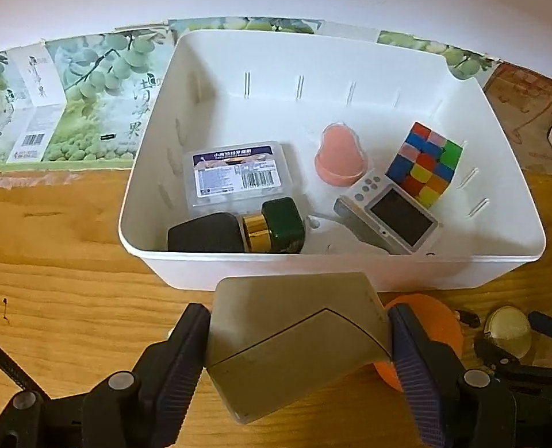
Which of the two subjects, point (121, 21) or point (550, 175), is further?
point (550, 175)

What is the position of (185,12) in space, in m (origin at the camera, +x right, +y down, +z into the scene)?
(-0.090, -0.202, 0.287)

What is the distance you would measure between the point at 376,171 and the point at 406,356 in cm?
24.4

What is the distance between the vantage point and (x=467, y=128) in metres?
0.32

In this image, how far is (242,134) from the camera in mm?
350

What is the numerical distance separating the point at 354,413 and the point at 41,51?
470 mm

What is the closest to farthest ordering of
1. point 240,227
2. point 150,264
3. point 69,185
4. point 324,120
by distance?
point 150,264 → point 240,227 → point 69,185 → point 324,120

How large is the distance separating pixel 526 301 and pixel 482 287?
60mm

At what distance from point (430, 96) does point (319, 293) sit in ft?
1.16

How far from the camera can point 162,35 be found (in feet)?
0.99

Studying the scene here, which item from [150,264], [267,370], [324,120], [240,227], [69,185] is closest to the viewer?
[267,370]

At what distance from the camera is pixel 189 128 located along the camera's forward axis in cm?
34.2

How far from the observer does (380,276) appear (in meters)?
0.23

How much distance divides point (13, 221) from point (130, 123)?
0.17 m

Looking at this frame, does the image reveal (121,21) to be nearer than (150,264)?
No

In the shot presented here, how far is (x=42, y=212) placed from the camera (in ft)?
0.97

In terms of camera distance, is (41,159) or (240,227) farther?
(41,159)

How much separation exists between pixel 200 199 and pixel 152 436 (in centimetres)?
22.3

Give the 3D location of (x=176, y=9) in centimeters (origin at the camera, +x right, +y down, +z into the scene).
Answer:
(-9.8, -20.4, 28.3)

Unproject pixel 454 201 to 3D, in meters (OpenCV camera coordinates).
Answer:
(0.182, -0.022, 0.328)

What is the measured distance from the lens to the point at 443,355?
7.9 cm

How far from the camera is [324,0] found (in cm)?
28.1

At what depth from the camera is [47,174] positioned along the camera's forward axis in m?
0.32
